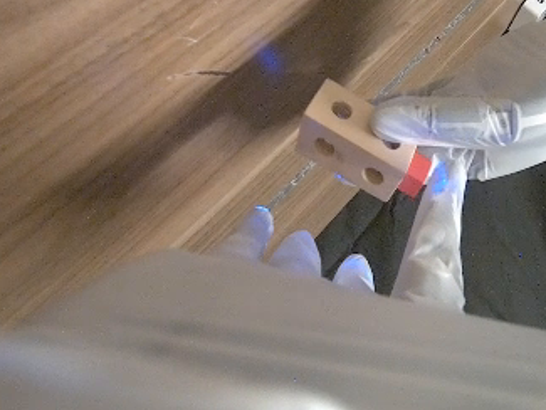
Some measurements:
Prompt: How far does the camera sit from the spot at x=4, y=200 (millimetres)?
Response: About 190 mm.

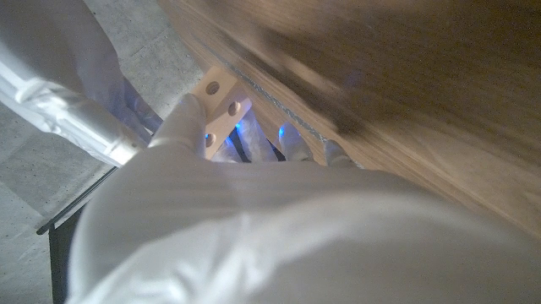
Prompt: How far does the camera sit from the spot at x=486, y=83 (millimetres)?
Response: About 79 mm.

